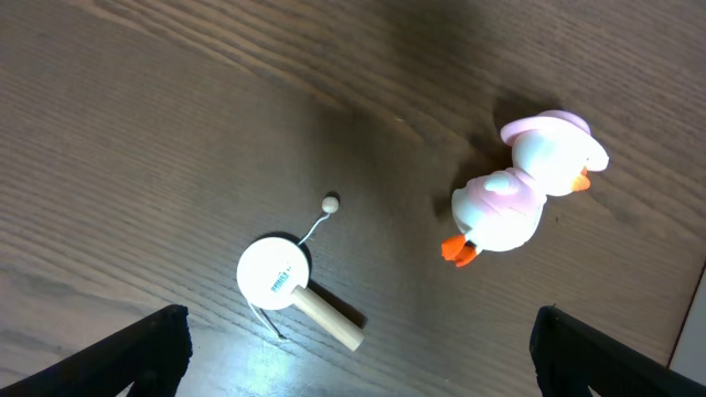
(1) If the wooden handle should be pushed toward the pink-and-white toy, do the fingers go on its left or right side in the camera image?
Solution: left
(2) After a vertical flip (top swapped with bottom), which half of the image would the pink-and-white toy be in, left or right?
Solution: right
